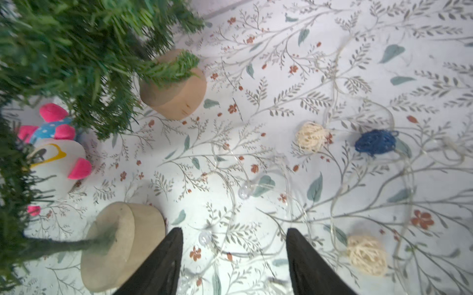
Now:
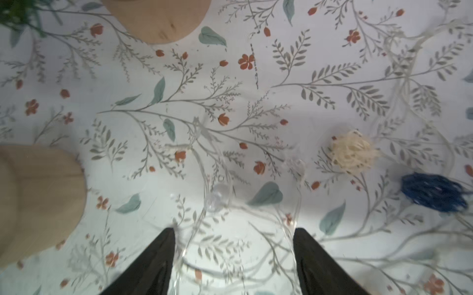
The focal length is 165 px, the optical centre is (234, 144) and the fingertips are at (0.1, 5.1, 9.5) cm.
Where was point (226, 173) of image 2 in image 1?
[234, 179]
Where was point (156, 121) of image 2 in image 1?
[188, 160]
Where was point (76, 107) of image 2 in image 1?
[144, 168]
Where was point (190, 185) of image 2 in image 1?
[213, 194]
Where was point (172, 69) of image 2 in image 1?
[192, 129]
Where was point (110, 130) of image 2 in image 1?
[163, 174]
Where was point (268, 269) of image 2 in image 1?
[278, 240]
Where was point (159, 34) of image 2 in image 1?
[182, 113]
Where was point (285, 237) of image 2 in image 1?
[284, 212]
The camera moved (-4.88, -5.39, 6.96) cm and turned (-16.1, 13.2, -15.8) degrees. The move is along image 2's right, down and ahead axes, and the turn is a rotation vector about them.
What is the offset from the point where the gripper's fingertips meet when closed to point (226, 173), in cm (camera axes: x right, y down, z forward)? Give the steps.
In image 1: (234, 179)
Lens distortion: small
Without the rotation = (234, 179) rotated by (16.1, -13.2, 15.8) degrees = (193, 126)
Parallax in y = 126 − 173 = -47 px
Pixels from centre = 126 − 144 = -18 px
Depth = (focal length × move down − pixels from centre × move ahead) / parallax = (165 × (-5.39) − (-18) × 6.96) / (-47) = (-889.35 − (-125.28)) / (-47) = -764.07 / (-47) = 16.3 cm
Right of the camera ≈ -0.8 cm
Down from the camera ≈ 2.7 cm
From the fingertips = (right, down, depth) − fingertips = (-0.8, 2.7, 16.3) − (0.1, 5.1, 9.5) = (-0.9, -2.4, 6.8) cm
Between the fingers? no
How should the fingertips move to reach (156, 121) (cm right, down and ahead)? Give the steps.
In image 1: (188, 160)
Lens distortion: small, but non-square pixels can throw off triangulation
Estimated depth ≈ 16.8 cm
Right of the camera = (x − centre x) × depth / focal length = (156 − 234) × 16.8 / 165 = -7.9 cm
Down from the camera = (y − centre y) × depth / focal length = (121 − 144) × 16.8 / 165 = -2.3 cm
From the fingertips = (right, down, depth) − fingertips = (-7.9, -2.3, 16.8) − (0.1, 5.1, 9.5) = (-8.0, -7.4, 7.3) cm
Between the fingers? no
